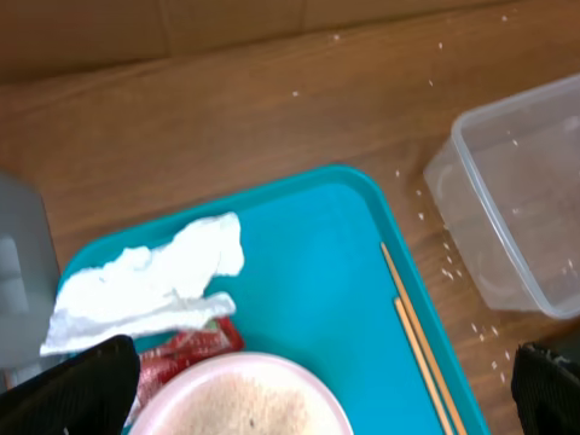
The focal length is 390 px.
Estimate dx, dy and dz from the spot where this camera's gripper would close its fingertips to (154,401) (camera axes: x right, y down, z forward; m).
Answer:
(-0.114, 0.111, 0.222)

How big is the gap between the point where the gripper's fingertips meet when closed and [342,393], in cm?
28.4

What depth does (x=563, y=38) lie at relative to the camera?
484 millimetres

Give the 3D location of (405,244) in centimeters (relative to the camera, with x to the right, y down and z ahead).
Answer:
(11.3, 2.6, 37.5)

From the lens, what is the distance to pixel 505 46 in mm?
472

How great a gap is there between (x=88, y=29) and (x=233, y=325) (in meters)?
0.298

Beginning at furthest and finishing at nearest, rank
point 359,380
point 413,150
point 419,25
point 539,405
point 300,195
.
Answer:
point 419,25 → point 413,150 → point 300,195 → point 359,380 → point 539,405

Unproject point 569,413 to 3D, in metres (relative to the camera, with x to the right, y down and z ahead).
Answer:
(0.054, 0.038, 0.070)

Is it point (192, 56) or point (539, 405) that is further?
point (192, 56)

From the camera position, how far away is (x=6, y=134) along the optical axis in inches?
15.69

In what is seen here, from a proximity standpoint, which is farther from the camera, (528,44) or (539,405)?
(528,44)

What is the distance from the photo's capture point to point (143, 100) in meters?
0.417

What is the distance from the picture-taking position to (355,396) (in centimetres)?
34.8

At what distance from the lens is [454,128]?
1.048 feet

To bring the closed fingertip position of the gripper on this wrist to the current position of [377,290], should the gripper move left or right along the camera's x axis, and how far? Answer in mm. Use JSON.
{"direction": "right", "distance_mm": 77}

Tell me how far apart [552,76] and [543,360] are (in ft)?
1.710

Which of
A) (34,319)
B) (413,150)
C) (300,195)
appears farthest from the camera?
(413,150)

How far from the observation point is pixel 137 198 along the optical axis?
388 mm

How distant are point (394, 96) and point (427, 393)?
315 millimetres

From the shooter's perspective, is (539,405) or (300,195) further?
(300,195)

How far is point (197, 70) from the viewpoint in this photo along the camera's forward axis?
0.431 meters

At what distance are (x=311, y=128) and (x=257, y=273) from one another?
16.4cm

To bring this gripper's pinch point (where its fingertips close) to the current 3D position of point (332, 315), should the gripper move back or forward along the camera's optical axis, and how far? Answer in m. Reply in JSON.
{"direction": "forward", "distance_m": 0.271}

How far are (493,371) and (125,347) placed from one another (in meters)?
0.378

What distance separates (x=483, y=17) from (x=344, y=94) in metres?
0.229

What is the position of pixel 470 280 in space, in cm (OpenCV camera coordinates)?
(18.6, 6.5, 38.7)

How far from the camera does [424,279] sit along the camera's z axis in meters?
0.384
